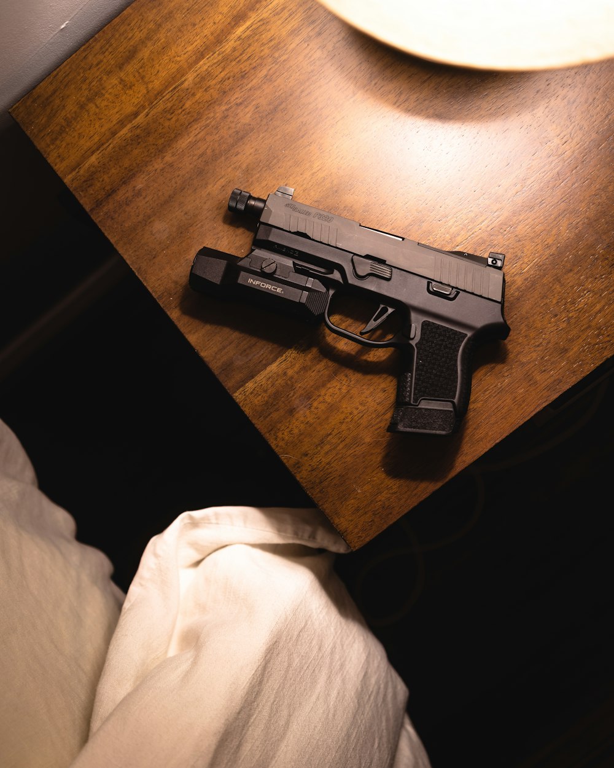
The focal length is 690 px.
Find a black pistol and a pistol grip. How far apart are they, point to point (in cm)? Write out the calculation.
Black pistol: pixel (378, 276), depth ~ 47.0 cm
Pistol grip: pixel (433, 381), depth ~ 46.0 cm
Difference in the image plane ~ 8.0 cm
Depth difference = 47.0 - 46.0 = 1.0 cm
Distance = sqrt(difference in the image plane**2 + depth difference**2) = sqrt(8.0**2 + 1.0**2) = 8.1 cm
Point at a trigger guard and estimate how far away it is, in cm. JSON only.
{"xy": [356, 335], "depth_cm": 46.5}
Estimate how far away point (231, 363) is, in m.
0.475
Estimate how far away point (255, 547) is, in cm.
47.3
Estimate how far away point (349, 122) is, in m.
0.491
